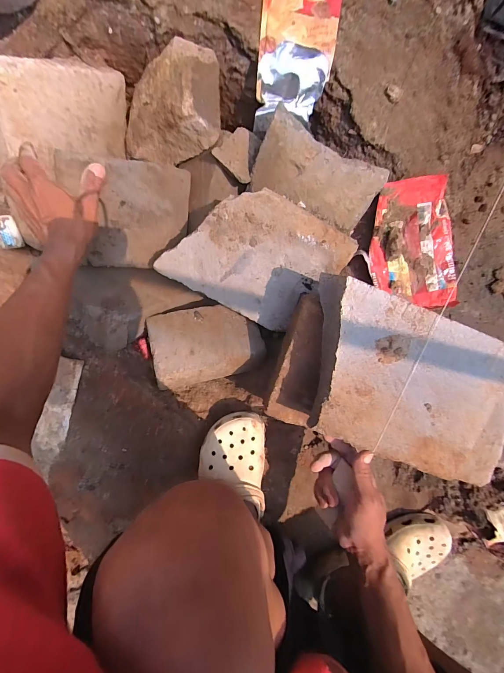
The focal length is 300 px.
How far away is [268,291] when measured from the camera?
20.06 inches

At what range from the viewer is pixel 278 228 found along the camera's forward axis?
0.465 m

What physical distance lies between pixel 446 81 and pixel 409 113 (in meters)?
0.069

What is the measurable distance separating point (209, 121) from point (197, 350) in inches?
14.04

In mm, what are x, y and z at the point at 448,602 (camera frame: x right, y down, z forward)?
(382, 518, 589)

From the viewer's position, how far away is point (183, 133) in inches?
18.66

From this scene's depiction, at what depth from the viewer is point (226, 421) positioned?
1.739 feet

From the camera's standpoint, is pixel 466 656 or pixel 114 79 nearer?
pixel 114 79

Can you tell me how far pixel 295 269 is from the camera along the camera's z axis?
49.3 cm

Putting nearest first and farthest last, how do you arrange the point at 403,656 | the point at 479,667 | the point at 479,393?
the point at 403,656 < the point at 479,393 < the point at 479,667

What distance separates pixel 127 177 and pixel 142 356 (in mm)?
294

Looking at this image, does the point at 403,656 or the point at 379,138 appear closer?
the point at 403,656

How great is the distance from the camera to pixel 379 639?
33.3cm

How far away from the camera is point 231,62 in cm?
49.2

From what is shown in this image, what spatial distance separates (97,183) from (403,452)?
55.8 centimetres

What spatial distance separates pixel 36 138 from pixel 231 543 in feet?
1.897

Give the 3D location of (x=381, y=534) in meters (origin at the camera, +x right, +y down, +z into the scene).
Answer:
(0.163, 0.248, 0.380)

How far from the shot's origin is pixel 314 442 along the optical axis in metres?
0.553

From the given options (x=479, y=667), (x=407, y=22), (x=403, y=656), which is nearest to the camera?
(x=403, y=656)

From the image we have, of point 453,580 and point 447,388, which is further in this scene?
point 453,580

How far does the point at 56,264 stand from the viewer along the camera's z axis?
1.161ft

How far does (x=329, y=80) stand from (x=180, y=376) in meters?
0.536

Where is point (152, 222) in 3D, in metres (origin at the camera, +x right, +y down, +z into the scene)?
(-0.170, -0.195, 0.518)
